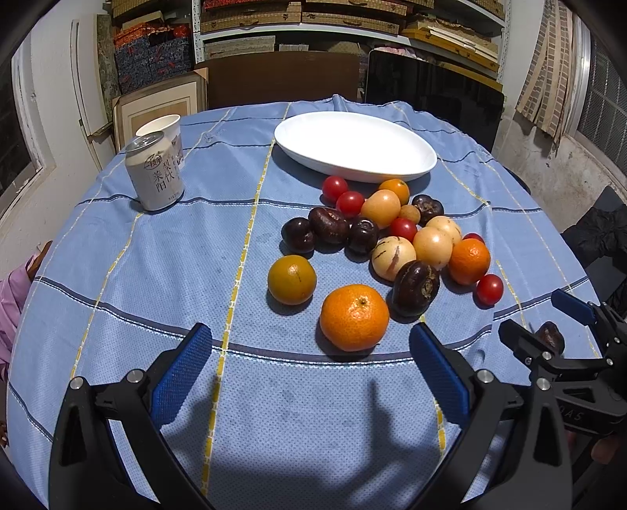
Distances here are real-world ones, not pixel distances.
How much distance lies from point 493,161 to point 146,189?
646 mm

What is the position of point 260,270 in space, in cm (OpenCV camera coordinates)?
(-4.3, 1.0, 21.0)

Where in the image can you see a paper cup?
[164, 127]

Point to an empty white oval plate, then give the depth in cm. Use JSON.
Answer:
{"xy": [354, 147], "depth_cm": 36.9}

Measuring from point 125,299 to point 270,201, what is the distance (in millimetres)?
190

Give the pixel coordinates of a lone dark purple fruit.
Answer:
(550,337)

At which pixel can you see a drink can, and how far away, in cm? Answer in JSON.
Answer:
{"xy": [154, 176], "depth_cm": 22.6}

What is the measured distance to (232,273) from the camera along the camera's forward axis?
20.7 centimetres

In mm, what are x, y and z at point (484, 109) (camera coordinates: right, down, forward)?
(1131, -967, 1029)

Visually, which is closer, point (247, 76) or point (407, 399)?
point (407, 399)

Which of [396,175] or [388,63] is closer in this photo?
[396,175]

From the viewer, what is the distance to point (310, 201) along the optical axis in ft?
0.892

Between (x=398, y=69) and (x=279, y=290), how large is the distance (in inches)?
131.25

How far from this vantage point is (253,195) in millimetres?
277

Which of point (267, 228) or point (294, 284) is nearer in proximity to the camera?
point (294, 284)

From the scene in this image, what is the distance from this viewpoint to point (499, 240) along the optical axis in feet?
0.825

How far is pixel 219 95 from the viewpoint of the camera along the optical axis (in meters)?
1.028

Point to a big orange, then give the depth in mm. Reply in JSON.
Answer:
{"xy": [354, 317], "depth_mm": 144}

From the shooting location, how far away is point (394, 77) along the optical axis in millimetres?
2323

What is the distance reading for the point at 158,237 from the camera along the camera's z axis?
232 mm

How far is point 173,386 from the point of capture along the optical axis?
68 mm

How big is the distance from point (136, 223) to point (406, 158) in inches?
16.23
